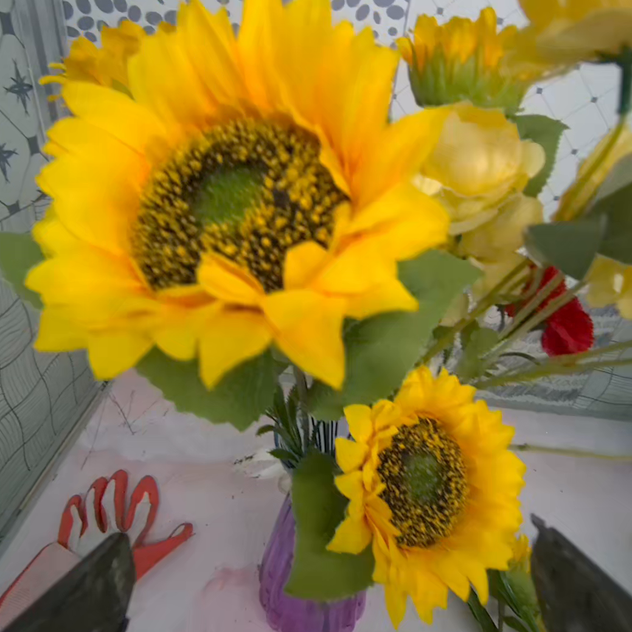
Suppose a depth sensor read the small sunflower located at (x=432, y=480) as exactly as far away as the big sunflower located at (x=229, y=230), and the reading for the big sunflower located at (x=229, y=230) was accurate. Was the reading for the small sunflower located at (x=432, y=480) too low or too high? -> Too low.
If I drag the big sunflower located at (x=229, y=230) straight away from the small sunflower located at (x=432, y=480), which way does it move in the image, left or right? -> Left.
I want to add a text label beside the small sunflower located at (x=432, y=480) on its side facing the gripper. Should it go to the left or right of the small sunflower located at (x=432, y=480)? -> Left.
Measuring in pixels up from the bottom edge of the photo, is the big sunflower located at (x=229, y=230) at a greater height than the small sunflower located at (x=432, y=480)? -> Yes.
